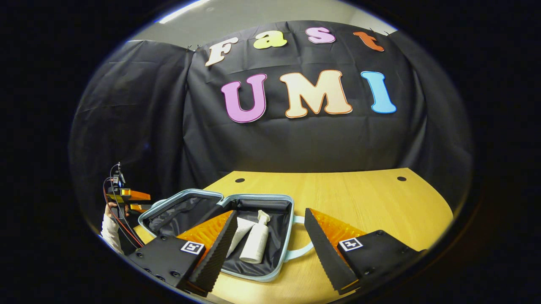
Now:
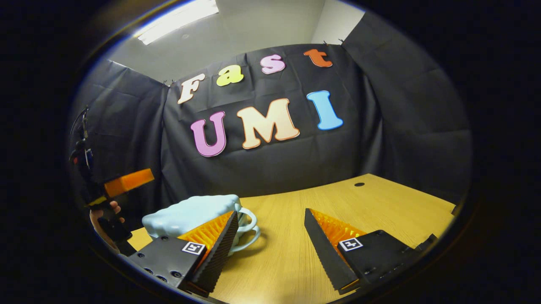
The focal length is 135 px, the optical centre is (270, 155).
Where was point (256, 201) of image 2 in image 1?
[296, 177]
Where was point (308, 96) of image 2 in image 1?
[362, 74]
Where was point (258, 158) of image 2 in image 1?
[302, 131]
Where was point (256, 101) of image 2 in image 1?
[303, 67]
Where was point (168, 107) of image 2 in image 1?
[193, 70]
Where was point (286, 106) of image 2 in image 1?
[339, 78]
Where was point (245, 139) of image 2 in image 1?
[289, 107]
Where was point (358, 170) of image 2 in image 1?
[399, 162]
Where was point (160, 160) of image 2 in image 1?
[182, 126]
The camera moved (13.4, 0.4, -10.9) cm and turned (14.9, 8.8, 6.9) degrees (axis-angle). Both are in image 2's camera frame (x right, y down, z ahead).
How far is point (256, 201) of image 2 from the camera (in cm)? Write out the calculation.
Same point in image 1: (296, 177)
Lens distortion: too large to triangulate
Depth ≈ 71.7 cm
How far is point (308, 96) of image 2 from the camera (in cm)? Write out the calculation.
Same point in image 1: (362, 74)
Lens distortion: too large to triangulate
Depth ≈ 83.6 cm
